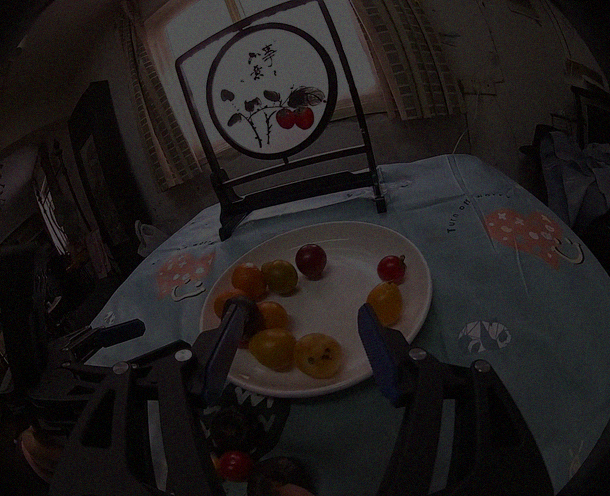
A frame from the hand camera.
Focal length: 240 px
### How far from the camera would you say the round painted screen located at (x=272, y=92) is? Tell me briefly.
I'd say 15.0 in.

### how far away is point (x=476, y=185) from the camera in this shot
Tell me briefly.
It's about 13.3 in away.

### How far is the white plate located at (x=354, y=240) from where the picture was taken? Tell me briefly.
Looks like 12.4 in.

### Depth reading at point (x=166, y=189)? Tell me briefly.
41.2 in from the camera.

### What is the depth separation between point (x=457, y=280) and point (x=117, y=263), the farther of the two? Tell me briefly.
About 53.2 in.

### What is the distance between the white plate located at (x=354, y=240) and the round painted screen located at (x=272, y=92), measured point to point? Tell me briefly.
About 12.8 in, straight-line.

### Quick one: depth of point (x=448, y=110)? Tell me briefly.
Around 25.6 in.

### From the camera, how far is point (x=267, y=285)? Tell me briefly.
Its depth is about 11.1 in.

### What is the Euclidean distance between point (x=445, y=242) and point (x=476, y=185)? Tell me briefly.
I get 7.9 in.

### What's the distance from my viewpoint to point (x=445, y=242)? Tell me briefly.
Its depth is about 10.1 in.

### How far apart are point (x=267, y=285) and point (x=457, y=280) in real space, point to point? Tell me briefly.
That's roughly 8.6 in.

